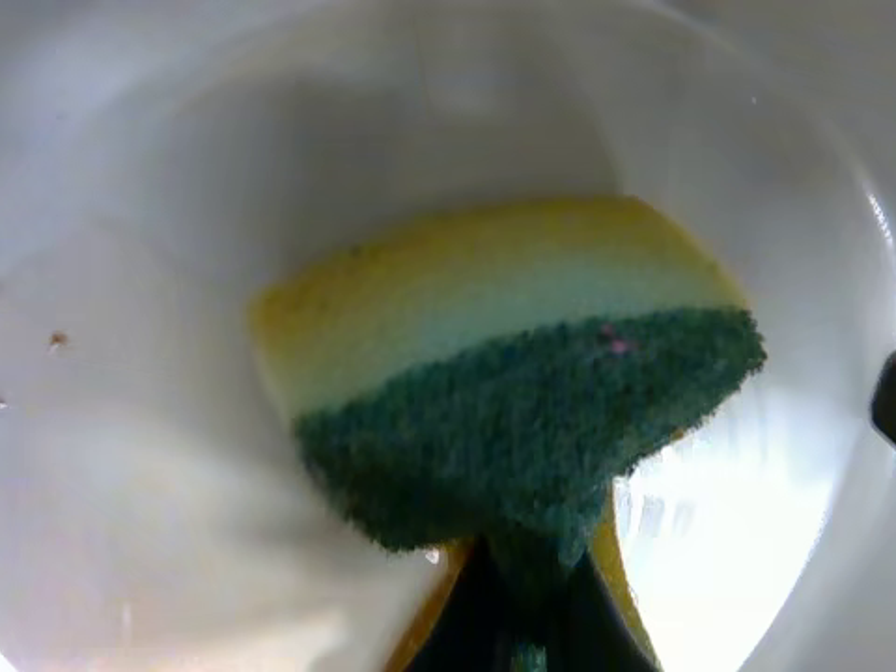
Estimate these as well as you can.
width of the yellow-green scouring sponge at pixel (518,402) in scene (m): 0.046
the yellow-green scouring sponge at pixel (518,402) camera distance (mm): 75
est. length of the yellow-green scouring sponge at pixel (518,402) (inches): 2.7
